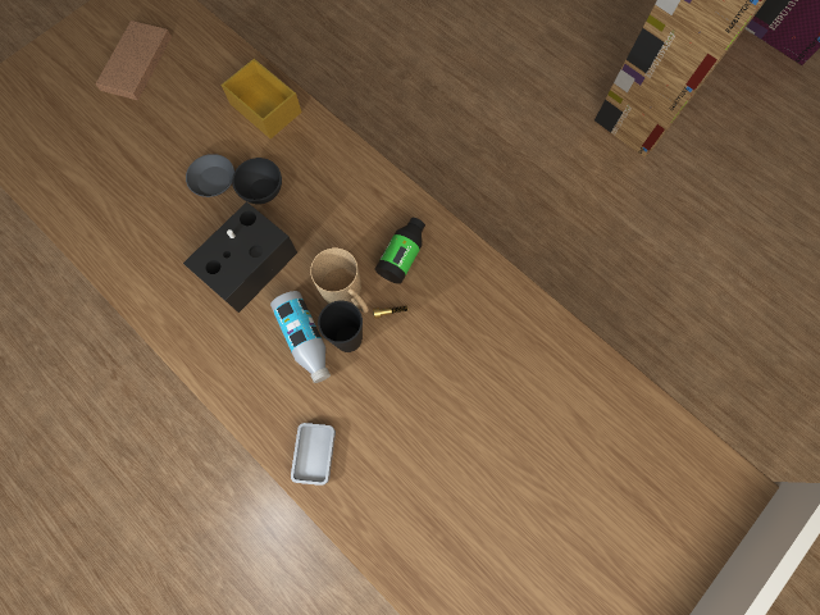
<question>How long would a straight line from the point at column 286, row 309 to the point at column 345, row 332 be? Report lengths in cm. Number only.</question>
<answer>11</answer>
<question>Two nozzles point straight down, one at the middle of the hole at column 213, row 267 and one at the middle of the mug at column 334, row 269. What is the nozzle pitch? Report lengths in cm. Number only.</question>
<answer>21</answer>
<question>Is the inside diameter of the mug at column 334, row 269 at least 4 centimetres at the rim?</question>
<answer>Yes.</answer>
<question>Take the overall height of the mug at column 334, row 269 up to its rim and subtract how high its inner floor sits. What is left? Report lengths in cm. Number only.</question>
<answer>8</answer>
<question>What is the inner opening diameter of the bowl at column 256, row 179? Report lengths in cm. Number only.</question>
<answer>8</answer>
